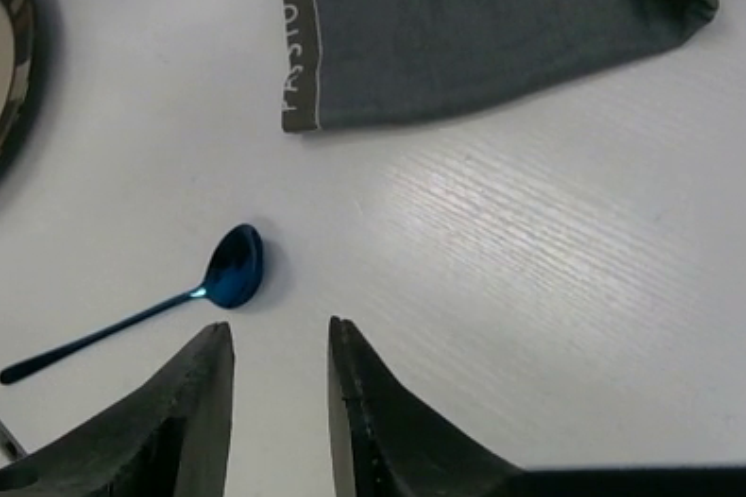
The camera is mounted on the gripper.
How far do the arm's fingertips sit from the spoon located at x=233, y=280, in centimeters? 23.0 centimeters
